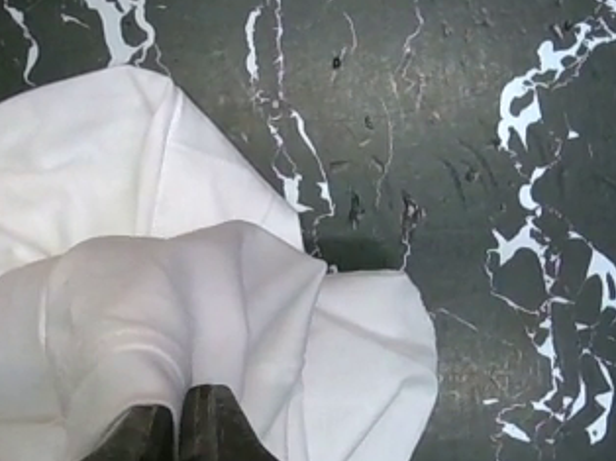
The surface at (340, 191) nearer to the lens than the surface at (205, 438)? Answer yes or no.
=> No.
From the camera, how far is the surface at (593, 257)?
=> 316 millimetres.
Q: distance between the surface at (593, 257) and the surface at (4, 391)?
=> 227 millimetres.
Need depth of the surface at (187, 10) from the camera.
=> 305 millimetres.
What's the as-the-crow-flies distance from the surface at (146, 444) to the surface at (587, 22)?
=> 264 millimetres.
Please report the distance between the lens and the surface at (146, 444).
=> 105 millimetres.
Order the surface at (587, 22) and the surface at (4, 391) by distance to the camera: which is closest?
=> The surface at (4, 391).
For the log: distance between the surface at (340, 191) and the surface at (187, 10)?
=> 92 millimetres.
